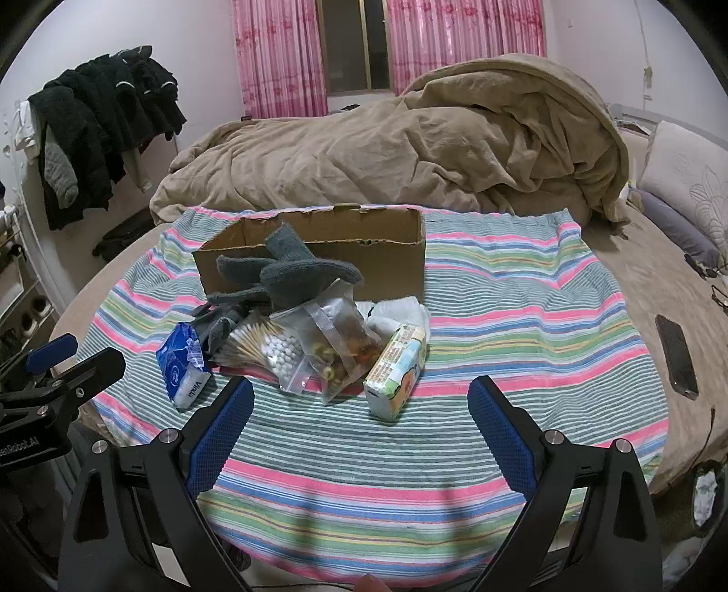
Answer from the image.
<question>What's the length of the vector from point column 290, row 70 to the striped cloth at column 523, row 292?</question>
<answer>2.976 metres.</answer>
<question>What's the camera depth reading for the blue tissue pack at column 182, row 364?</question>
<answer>0.210 metres.</answer>
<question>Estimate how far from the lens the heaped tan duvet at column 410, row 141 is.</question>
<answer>0.449 metres.</answer>
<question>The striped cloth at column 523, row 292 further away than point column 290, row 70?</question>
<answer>No.</answer>
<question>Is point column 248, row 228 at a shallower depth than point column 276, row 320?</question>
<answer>No.</answer>
